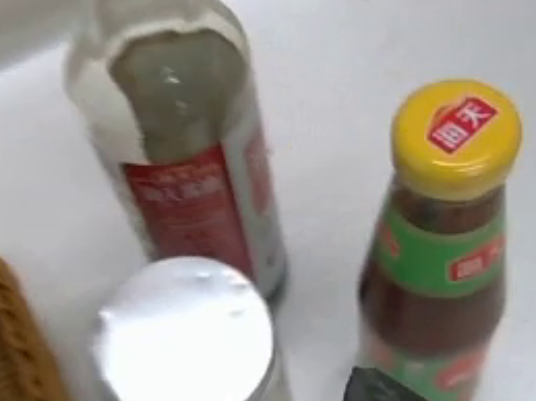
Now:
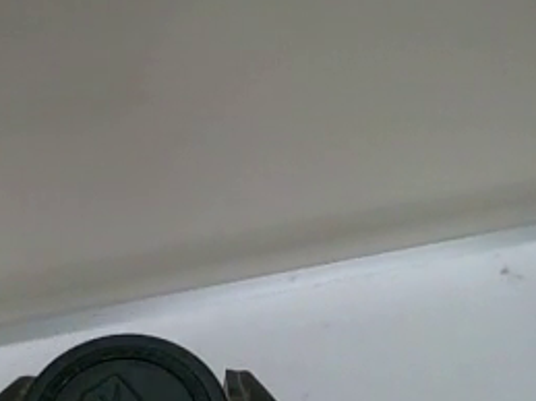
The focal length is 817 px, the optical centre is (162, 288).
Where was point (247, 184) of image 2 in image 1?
out of view
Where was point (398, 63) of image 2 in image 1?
out of view
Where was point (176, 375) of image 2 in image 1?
moved
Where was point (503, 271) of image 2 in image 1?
out of view
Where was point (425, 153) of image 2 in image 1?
out of view
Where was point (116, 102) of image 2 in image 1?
out of view
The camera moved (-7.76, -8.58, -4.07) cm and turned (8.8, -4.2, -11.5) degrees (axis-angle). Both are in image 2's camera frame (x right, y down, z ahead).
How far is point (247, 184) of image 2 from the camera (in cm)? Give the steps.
Same point in image 1: out of view, so can't triangulate
Depth by eye ~ 54.1 cm
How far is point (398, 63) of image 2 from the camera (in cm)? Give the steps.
Same point in image 1: out of view, so can't triangulate
Depth by eye ~ 47.2 cm
